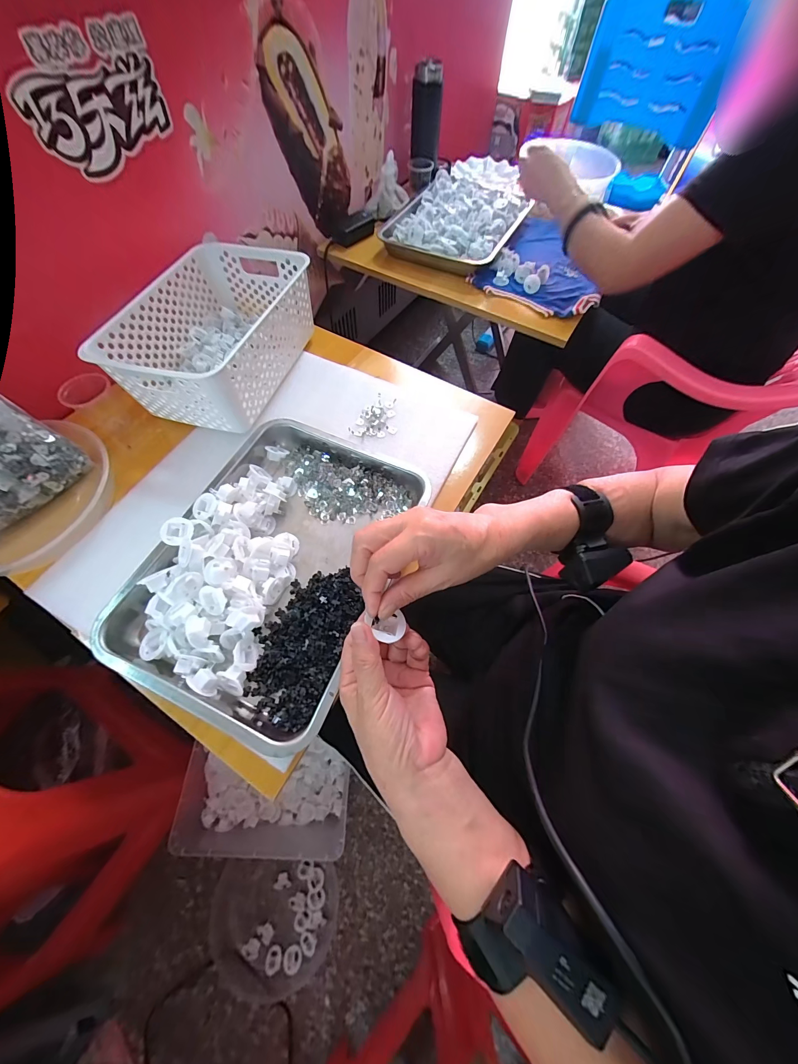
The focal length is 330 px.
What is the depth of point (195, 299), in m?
0.477
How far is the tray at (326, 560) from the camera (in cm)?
41.1
